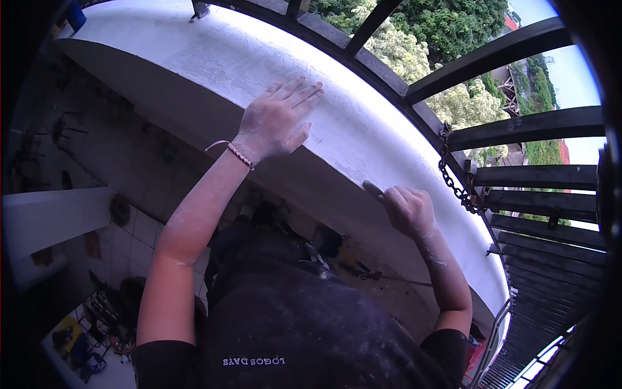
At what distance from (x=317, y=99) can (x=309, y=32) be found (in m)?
0.12

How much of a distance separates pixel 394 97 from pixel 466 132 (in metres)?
0.14

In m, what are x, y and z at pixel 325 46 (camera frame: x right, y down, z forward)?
(0.026, -0.226, 0.244)

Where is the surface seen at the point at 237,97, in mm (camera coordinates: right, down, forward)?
(-117, -160, 288)

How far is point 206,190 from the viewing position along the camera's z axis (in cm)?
26.9

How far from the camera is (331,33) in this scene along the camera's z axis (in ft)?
0.74

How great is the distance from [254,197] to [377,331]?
1.27 meters

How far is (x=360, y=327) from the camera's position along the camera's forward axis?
0.19 m

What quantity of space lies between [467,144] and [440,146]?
0.05m

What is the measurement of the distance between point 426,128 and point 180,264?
1.459 feet

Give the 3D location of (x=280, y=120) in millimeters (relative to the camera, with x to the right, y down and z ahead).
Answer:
(-41, -109, 280)

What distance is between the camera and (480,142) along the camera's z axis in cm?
21.9

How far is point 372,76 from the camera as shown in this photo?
0.26m

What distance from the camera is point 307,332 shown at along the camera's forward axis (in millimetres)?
173

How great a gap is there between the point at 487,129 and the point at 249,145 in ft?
1.24

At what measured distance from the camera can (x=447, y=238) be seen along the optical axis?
1.420 ft

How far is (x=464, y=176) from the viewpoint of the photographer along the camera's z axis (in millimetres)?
307

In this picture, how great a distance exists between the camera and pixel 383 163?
357 mm
